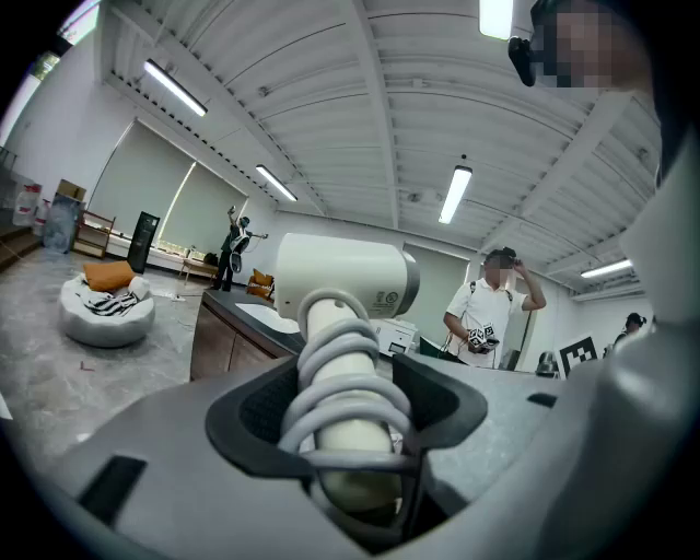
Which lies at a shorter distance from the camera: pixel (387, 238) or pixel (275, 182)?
Pixel (275, 182) is the nearer one.
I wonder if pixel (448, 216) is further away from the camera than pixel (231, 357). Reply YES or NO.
YES.
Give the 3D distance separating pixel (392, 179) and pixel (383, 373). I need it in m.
That's roughly 2.94 m.
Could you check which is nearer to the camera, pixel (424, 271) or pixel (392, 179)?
Pretty sure it's pixel (392, 179).
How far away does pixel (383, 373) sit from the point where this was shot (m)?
About 2.36 m.
